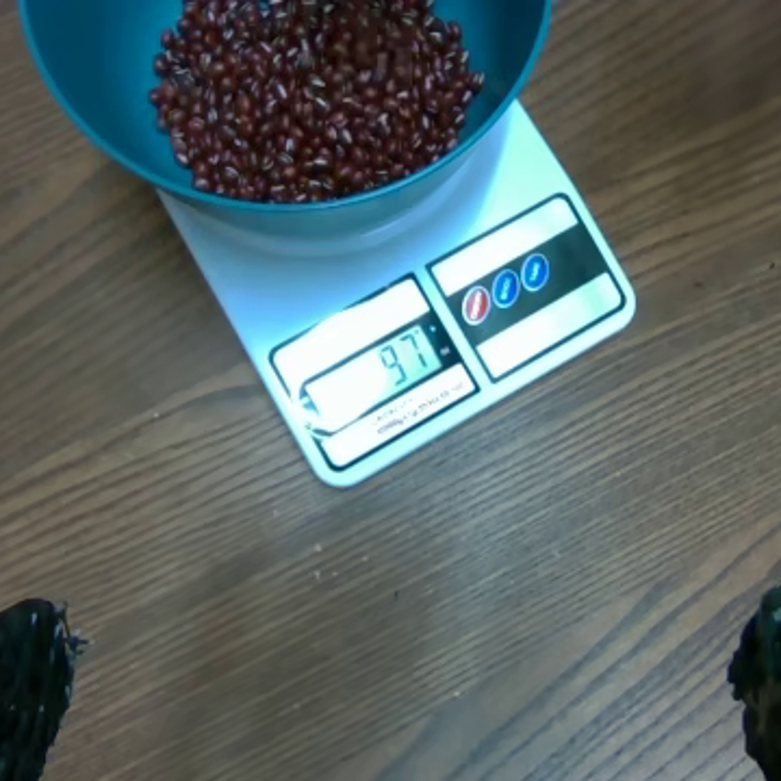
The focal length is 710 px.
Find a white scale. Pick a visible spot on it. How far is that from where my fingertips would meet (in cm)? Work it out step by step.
Where the fingertips would meet: pixel (408, 641), depth: about 9.5 cm
White scale: pixel (404, 322), depth: about 28.8 cm
Forward = object depth - fingertip depth = 28.8 - 9.5 = 19.3 cm
Right of the fingertips: about -0.4 cm
Down from the fingertips: about -6.2 cm
Distance = sqrt(forward^2 + right^2 + down^2) = sqrt(19.3^2 + (-0.4)^2 + (-6.2)^2) = 20.3 cm
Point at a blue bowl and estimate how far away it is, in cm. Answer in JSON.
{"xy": [92, 35], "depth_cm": 24.6}
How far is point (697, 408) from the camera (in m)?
0.305
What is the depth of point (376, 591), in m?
0.287
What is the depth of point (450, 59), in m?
0.278
